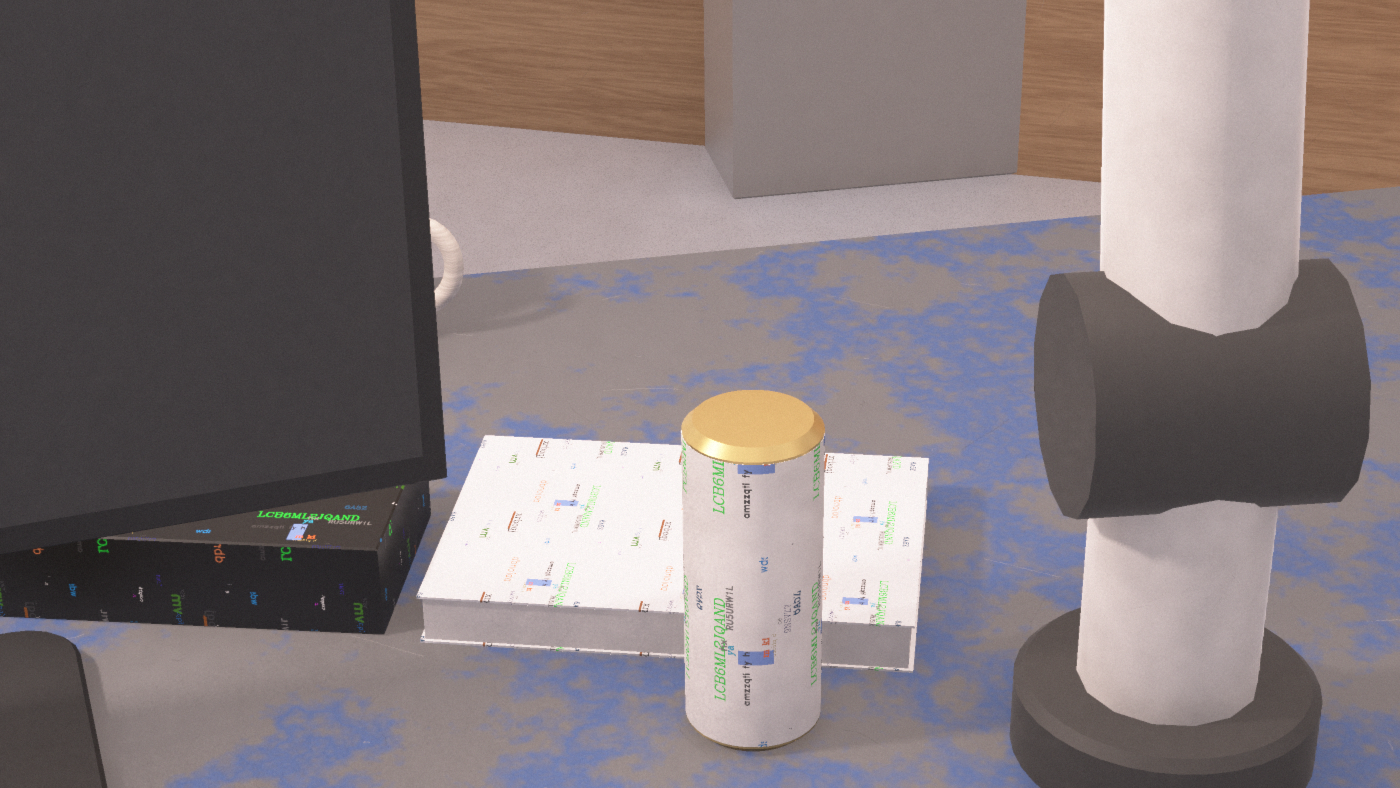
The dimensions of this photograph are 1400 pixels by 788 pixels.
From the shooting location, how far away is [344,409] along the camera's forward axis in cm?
88.9

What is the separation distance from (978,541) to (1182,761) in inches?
8.58

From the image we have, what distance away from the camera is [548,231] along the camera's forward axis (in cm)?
344.7

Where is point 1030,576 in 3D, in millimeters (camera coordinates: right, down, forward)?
(143, 79, 1032)

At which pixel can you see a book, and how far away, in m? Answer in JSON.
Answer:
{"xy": [618, 553], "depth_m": 1.009}

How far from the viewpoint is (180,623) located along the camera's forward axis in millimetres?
1003

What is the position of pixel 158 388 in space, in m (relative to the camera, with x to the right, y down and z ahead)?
(-0.195, -0.002, 0.861)

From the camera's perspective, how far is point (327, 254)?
2.819 feet

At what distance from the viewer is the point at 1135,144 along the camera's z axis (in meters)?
0.801

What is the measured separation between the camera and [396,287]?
874 mm

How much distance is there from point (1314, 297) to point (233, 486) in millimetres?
396

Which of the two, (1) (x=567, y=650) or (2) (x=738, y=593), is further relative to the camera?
(1) (x=567, y=650)

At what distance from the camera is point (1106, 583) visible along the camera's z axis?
2.841ft

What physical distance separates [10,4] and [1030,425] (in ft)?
1.813

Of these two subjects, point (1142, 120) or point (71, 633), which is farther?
point (71, 633)

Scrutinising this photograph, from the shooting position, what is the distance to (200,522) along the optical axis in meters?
0.996

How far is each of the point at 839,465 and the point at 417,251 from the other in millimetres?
275

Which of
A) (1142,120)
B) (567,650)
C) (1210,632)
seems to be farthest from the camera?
(567,650)
